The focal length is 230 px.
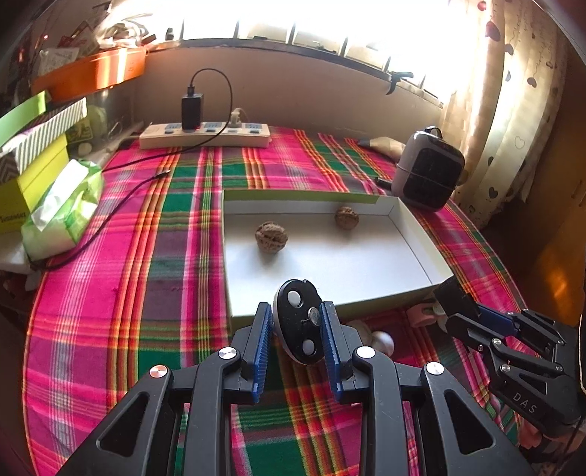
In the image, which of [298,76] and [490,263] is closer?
[490,263]

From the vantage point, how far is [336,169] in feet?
1.348

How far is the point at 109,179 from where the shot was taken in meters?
0.265

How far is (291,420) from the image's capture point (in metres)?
0.126

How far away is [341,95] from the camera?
53.5 centimetres

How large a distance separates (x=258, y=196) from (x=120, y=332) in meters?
0.196

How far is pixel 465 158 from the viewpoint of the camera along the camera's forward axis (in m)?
0.447

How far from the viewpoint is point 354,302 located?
0.166 metres

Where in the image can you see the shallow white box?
[422,254]

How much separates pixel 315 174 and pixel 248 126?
0.176 m

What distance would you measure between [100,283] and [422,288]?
311 millimetres

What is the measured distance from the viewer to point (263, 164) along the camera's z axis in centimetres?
35.6

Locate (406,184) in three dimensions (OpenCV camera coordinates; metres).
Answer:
(0.188, -0.092, 0.344)

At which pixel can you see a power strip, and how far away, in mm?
(205,136), 368 mm

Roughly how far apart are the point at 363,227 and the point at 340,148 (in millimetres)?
283

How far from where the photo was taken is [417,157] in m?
0.313

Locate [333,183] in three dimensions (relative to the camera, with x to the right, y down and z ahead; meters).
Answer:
(0.064, -0.088, 0.363)

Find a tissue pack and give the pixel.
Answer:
(63, 209)

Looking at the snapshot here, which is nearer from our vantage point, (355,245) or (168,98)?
(355,245)

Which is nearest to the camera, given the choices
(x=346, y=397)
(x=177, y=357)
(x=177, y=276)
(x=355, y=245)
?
(x=346, y=397)
